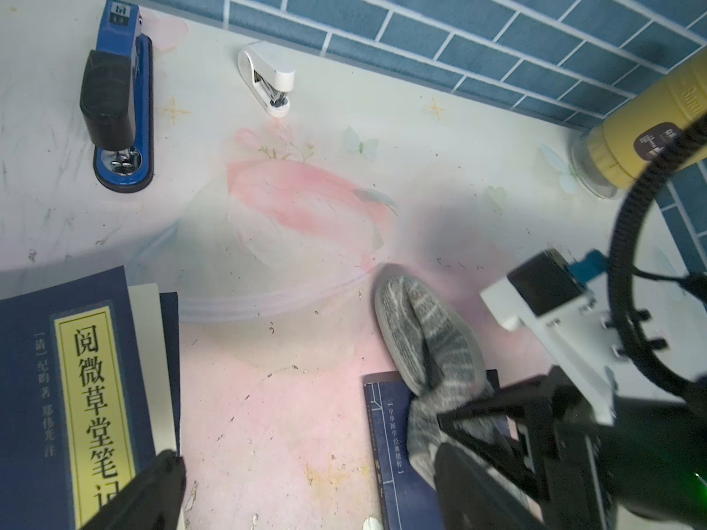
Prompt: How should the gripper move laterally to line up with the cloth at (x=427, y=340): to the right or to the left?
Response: Right

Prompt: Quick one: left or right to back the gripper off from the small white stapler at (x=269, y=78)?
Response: Right

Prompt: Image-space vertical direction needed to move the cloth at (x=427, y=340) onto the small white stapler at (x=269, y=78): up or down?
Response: Up

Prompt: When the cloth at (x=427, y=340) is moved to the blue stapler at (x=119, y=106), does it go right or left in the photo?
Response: Left

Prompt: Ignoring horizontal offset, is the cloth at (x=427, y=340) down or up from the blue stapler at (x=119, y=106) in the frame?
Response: Down

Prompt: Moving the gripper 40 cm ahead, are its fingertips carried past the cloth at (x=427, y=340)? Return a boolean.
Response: True

